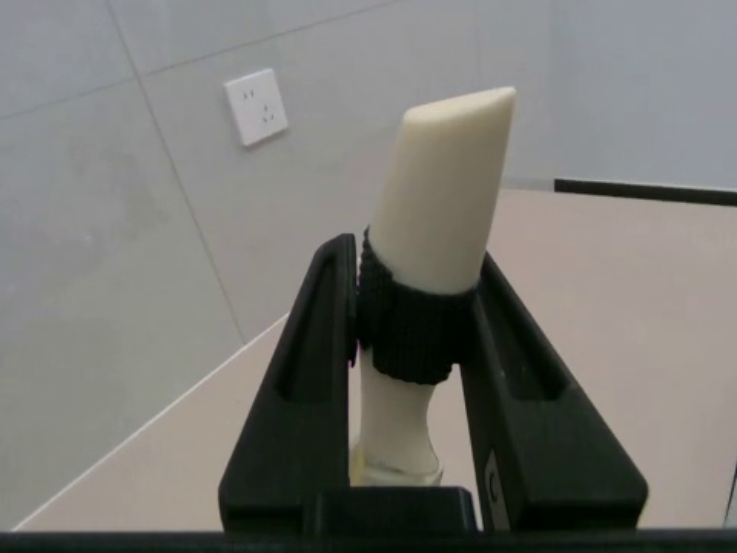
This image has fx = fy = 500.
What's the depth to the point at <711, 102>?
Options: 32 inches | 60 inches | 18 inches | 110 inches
60 inches
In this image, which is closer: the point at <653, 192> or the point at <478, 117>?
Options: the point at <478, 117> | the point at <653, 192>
the point at <478, 117>
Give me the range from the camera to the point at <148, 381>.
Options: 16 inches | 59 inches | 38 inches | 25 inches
25 inches
